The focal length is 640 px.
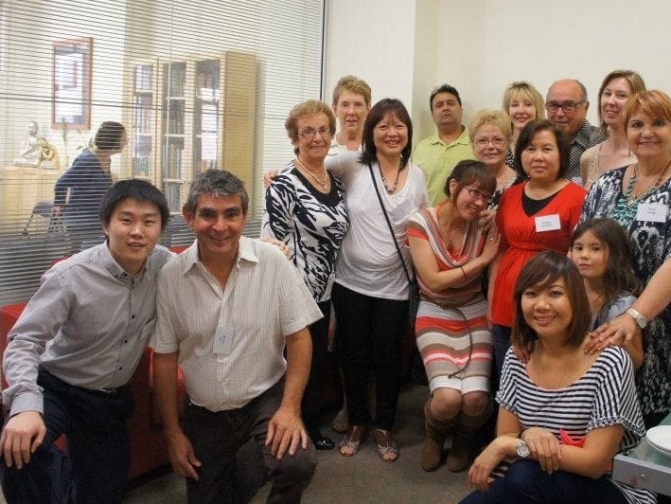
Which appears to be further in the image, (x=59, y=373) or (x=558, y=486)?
(x=59, y=373)

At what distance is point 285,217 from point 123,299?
794 millimetres

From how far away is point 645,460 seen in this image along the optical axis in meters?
1.31

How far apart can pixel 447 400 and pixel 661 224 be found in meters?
1.12

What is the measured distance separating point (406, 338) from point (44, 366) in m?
1.88

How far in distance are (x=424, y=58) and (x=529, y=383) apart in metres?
3.13

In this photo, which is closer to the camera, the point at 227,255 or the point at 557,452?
the point at 557,452

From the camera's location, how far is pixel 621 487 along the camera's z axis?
176 cm

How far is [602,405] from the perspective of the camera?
1724 mm

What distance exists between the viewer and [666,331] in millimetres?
2152

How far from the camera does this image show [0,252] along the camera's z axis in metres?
3.13

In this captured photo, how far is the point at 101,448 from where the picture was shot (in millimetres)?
2222

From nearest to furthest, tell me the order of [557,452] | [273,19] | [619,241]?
[557,452], [619,241], [273,19]

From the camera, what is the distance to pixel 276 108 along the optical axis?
4550 millimetres

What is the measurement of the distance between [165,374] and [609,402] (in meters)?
1.39

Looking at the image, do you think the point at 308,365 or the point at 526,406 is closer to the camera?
the point at 526,406

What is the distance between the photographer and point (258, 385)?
7.28 ft

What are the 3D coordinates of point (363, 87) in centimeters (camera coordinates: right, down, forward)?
(15, -89, 346)

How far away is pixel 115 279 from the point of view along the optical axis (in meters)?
2.16

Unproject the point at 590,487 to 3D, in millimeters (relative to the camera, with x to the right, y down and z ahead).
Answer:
(684, 632, 1709)

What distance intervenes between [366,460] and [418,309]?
0.74m

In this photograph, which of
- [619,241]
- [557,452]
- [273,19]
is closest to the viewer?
[557,452]

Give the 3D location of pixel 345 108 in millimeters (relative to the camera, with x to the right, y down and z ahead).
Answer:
(56, -768, 3437)
